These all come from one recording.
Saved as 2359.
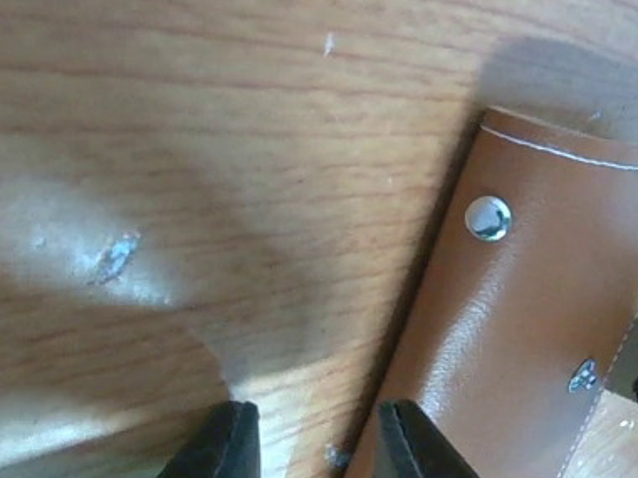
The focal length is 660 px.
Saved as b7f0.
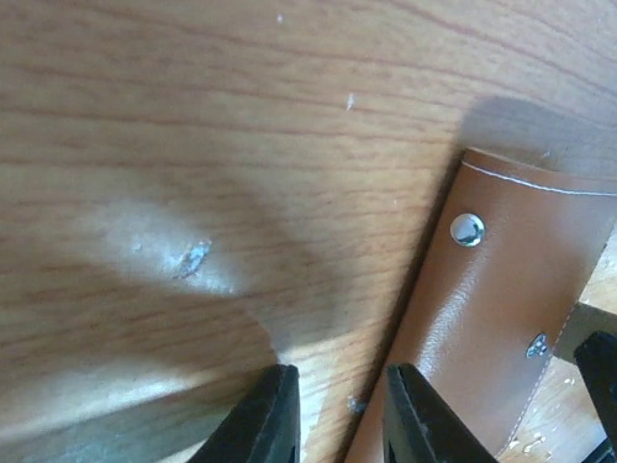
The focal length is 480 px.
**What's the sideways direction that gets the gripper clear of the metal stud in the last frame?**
Left.

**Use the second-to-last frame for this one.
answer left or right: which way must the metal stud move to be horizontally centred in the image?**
Left.

